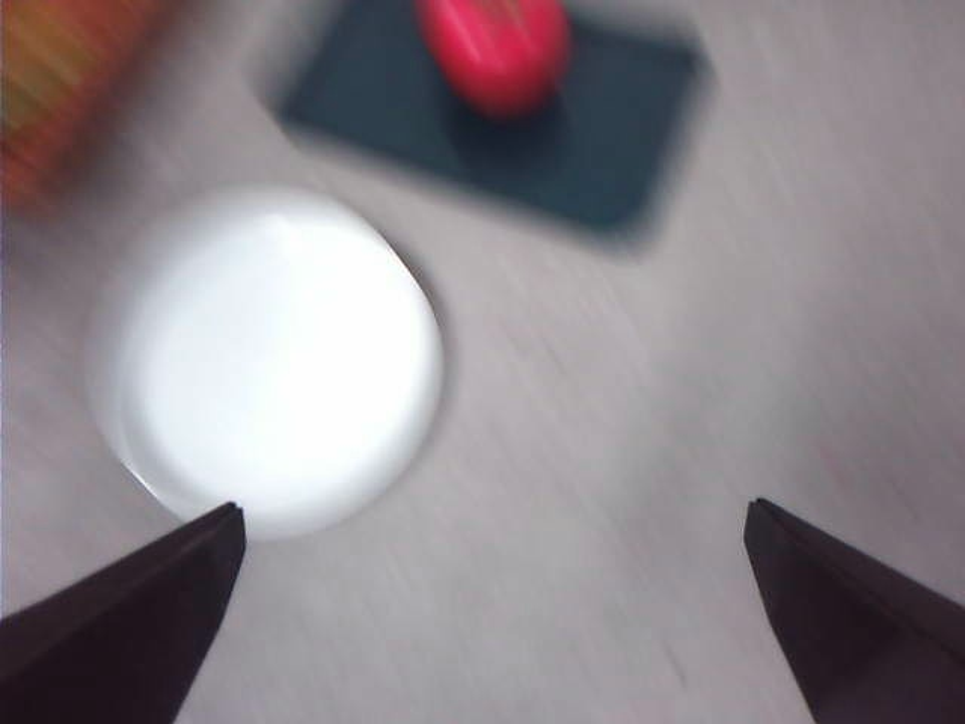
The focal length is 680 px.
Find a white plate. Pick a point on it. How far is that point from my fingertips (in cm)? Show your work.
Where the fingertips would meet: pixel (500, 523), depth ≈ 12.3 cm
White plate: pixel (266, 365), depth ≈ 39.8 cm
Ahead = object depth - fingertip depth = 39.8 - 12.3 = 27.5 cm
Right of the fingertips ≈ -13.4 cm
Down from the fingertips ≈ -2.6 cm
Distance = √(ahead² + right² + down²) = √(27.5² + (-13.4)² + (-2.6)²) = 30.7 cm
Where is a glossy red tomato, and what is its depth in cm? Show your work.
Position in the image: (501, 52)
Edge pixels: (435, 58), (567, 58)
Size in pixels = 567 - 435 = 132 px
Actual size ≈ 8.2 cm
Distance from the camera = focal length · actual size / size in pixels = 680 · 8.2 / 132 = 42.2 cm
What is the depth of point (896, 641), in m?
0.083
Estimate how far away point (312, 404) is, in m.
0.388
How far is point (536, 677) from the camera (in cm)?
33.5
